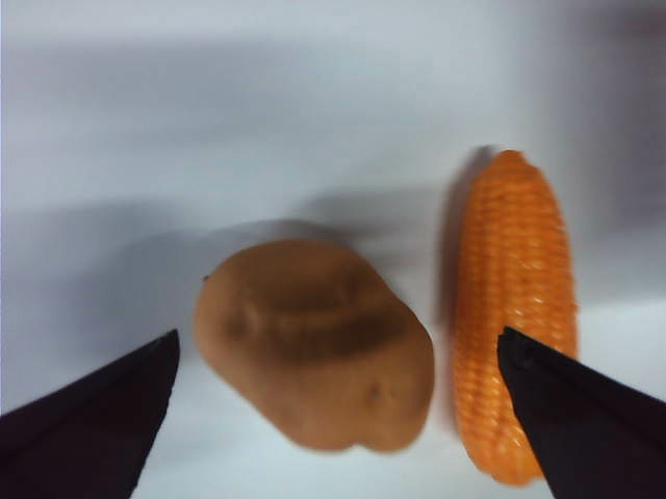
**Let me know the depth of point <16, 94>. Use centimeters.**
18.7 centimeters.

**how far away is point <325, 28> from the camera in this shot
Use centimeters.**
21.7 centimeters.

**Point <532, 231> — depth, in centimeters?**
19.2 centimeters.

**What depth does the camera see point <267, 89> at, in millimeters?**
210 millimeters.

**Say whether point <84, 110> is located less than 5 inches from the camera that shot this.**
No.

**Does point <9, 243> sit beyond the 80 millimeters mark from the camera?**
Yes.

